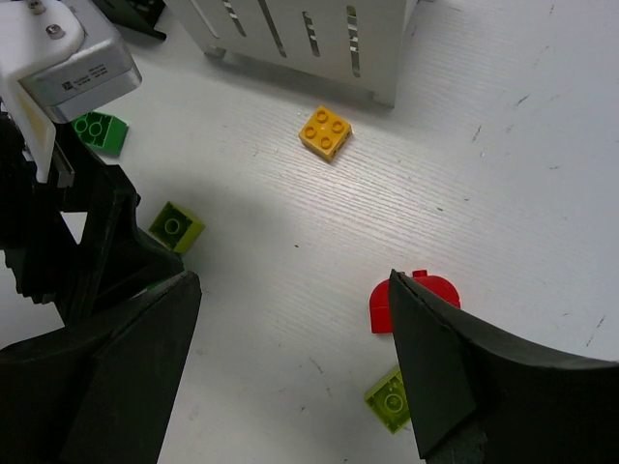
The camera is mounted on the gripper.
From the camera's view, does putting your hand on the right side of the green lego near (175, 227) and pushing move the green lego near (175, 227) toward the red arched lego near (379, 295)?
no
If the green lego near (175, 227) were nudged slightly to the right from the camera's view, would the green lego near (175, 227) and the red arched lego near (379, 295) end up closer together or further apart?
closer together
